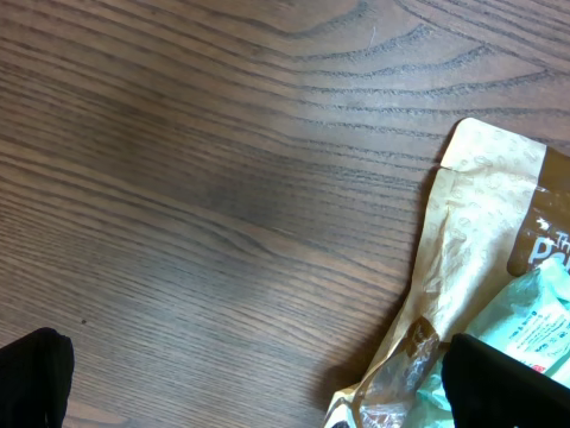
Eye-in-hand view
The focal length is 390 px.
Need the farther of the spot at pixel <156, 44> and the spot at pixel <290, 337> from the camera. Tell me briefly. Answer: The spot at pixel <290, 337> lies farther out.
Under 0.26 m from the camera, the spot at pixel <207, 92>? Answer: yes
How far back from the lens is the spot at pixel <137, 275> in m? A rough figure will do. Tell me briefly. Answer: It's roughly 0.22 m from the lens.
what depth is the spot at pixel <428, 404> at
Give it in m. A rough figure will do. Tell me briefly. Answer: Around 0.20 m.
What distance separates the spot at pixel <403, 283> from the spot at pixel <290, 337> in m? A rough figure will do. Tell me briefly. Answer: It's about 0.07 m.
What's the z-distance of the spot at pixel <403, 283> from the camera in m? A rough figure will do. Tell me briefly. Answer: I'd say 0.23 m.
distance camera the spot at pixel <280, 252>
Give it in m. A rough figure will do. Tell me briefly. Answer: The depth is 0.22 m.
